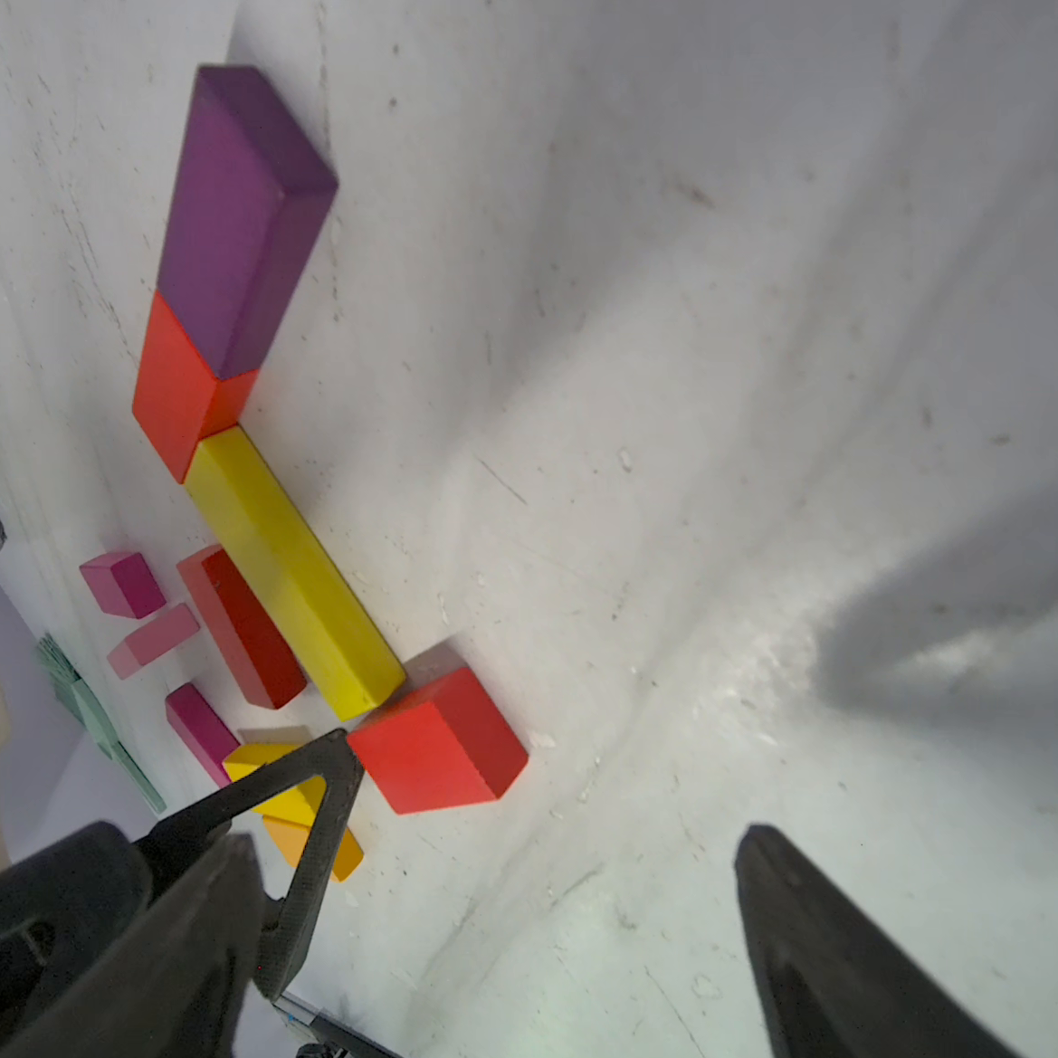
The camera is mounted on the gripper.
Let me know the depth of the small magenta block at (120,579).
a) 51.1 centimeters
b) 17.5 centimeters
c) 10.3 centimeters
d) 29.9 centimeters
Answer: d)
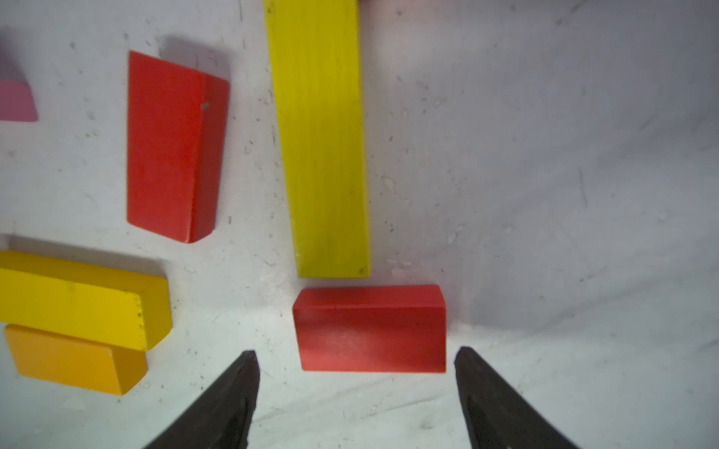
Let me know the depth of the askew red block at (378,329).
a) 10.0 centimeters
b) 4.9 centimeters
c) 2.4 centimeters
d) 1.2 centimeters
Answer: a)
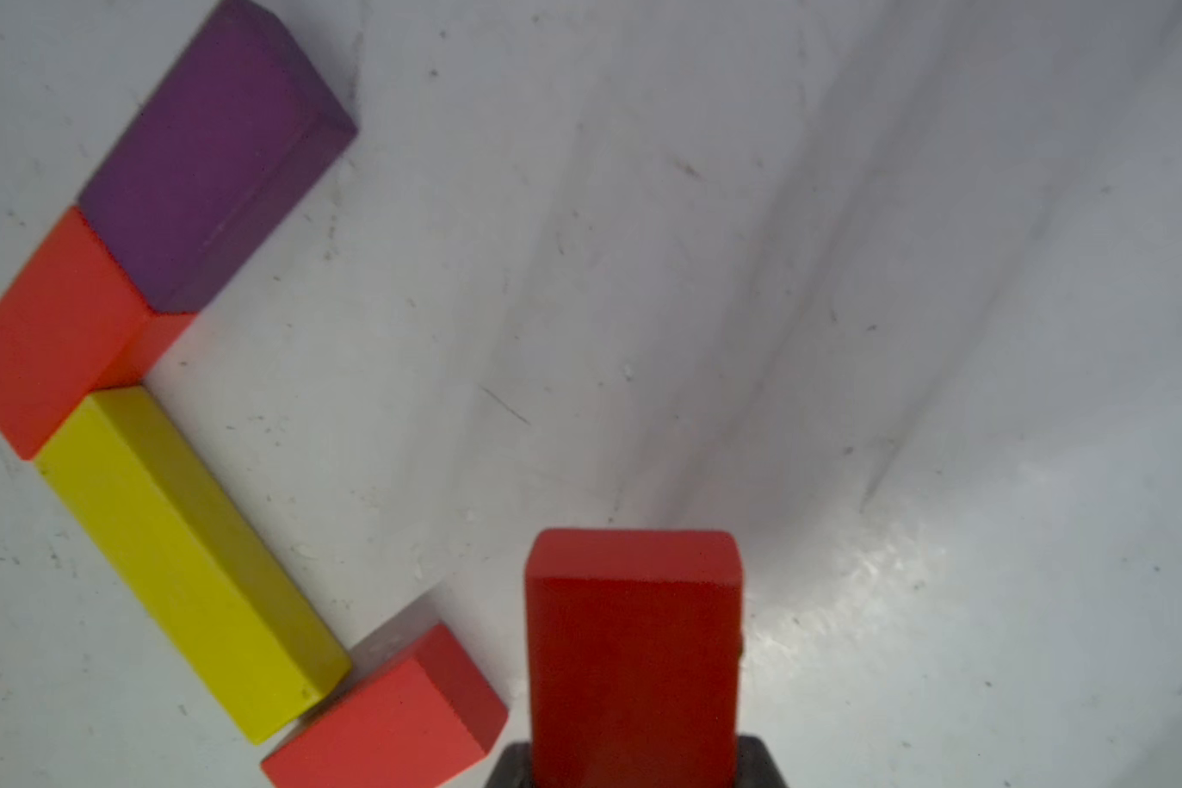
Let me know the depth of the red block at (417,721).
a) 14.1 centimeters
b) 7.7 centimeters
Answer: a)
